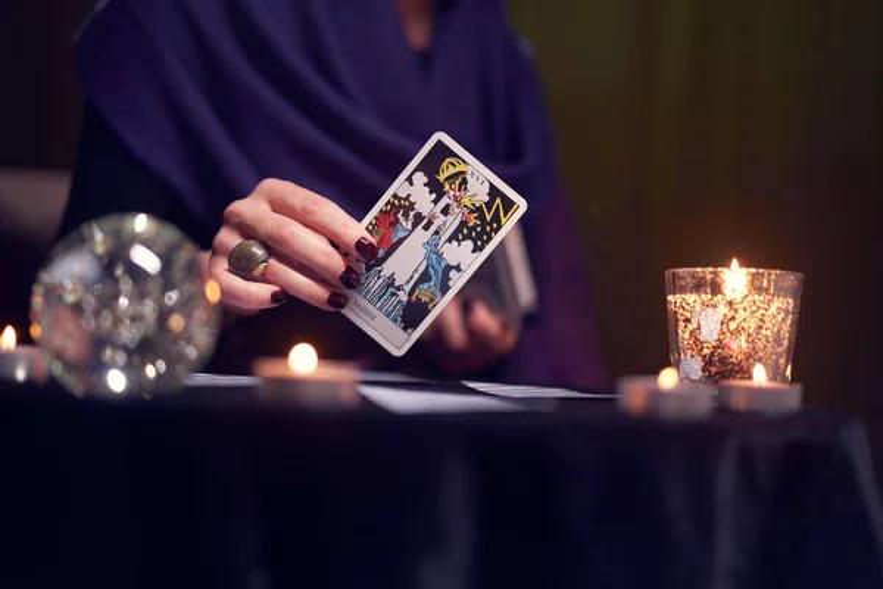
Input: Work out whether the crystal ball at (125,308) or the tarot card at (430,242) is the more distant one.
Output: The farther one is the tarot card.
Input: 100 centimeters: is the tea light candle at (308,379) farther than that from the camera? True or false?
Output: false
Input: Tell me how much more distant pixel (18,105) is than the glass candle holder at (732,321). A rough figure will do.
Output: 31 centimeters more distance.
